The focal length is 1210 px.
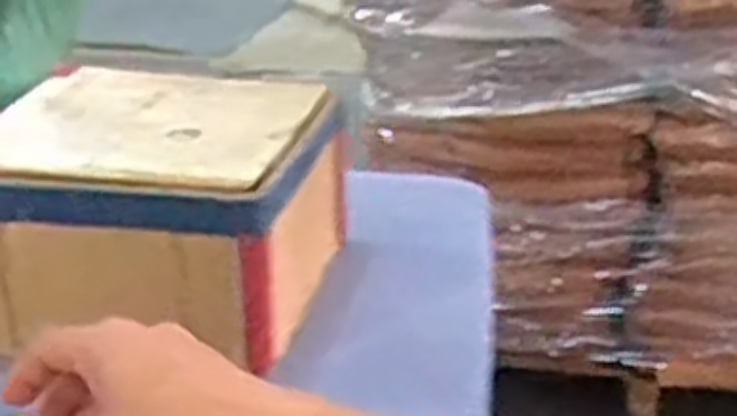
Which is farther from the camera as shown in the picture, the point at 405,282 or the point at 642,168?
the point at 642,168

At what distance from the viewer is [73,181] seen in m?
0.729

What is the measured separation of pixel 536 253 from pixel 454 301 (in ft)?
3.532

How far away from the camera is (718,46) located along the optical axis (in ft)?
5.853

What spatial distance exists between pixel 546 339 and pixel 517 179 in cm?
27.7

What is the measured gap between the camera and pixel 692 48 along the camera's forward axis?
1.803 meters

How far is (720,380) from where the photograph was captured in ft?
6.425

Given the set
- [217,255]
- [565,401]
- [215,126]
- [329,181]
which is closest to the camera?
[217,255]

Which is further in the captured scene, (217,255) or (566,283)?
(566,283)

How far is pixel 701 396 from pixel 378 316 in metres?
1.215

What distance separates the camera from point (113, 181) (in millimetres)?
725

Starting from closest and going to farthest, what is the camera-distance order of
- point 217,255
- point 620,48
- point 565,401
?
1. point 217,255
2. point 620,48
3. point 565,401

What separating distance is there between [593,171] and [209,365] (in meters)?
1.468

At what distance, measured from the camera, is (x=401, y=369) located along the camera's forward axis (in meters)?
0.862

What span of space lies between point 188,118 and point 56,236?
136mm

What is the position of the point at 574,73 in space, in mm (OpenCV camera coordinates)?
(317, -207, 1869)

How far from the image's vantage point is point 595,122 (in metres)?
1.871

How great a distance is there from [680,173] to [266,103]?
117.5 cm

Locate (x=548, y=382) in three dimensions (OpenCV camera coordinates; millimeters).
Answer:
(304, 295, 2036)

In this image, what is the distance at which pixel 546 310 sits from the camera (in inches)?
77.31

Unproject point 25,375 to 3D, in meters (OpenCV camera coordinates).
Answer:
(-0.157, 0.076, 0.558)

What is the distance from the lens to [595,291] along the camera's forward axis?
194.2 cm
